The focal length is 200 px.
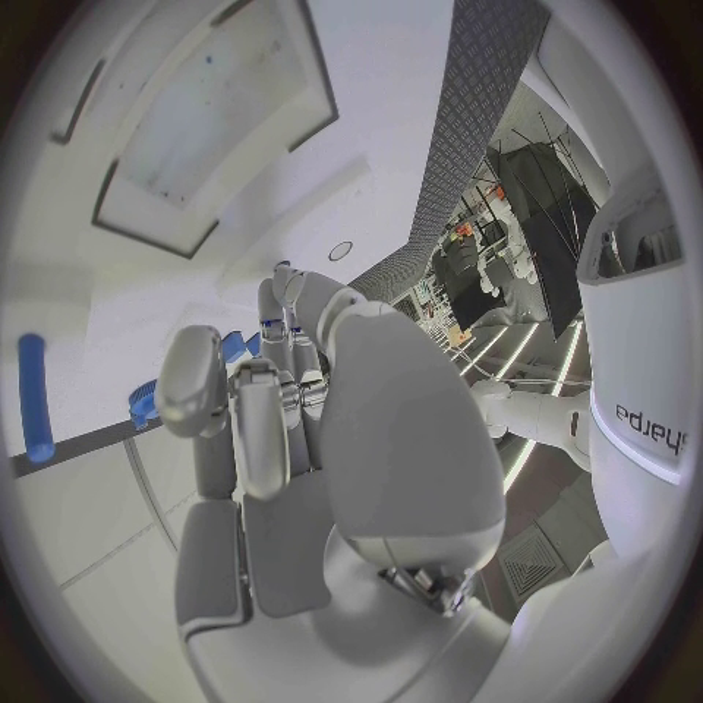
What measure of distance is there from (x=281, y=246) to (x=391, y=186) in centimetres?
8.3

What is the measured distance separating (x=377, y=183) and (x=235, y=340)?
0.152m

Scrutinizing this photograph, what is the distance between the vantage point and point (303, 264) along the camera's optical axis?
0.467 ft

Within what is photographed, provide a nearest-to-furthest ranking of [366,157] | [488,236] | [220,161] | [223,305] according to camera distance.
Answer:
1. [220,161]
2. [366,157]
3. [223,305]
4. [488,236]

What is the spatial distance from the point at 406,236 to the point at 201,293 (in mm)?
211

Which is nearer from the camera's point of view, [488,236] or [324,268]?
[324,268]

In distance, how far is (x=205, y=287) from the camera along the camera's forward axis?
0.326 feet

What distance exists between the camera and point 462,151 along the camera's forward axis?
4.36 inches

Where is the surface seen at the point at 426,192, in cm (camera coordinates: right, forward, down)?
(7.6, 15.0, -11.6)

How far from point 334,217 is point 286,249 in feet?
0.114

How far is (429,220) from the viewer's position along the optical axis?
8.18 inches

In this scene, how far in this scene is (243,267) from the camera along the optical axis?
0.107 metres

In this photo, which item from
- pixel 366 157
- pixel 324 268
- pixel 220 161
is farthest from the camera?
pixel 324 268

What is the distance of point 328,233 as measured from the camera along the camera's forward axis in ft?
0.416

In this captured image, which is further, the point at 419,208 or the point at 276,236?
the point at 419,208

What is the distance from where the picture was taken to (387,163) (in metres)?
0.096

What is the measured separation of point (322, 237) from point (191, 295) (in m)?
0.090

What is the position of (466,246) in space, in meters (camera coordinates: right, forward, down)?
(0.965, 1.305, -0.657)

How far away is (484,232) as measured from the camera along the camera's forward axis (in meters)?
1.564

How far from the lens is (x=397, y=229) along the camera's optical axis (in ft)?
0.598

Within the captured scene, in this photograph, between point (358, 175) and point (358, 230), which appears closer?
point (358, 175)

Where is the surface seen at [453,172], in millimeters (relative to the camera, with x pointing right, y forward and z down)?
(96, 132, -127)

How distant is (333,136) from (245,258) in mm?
70
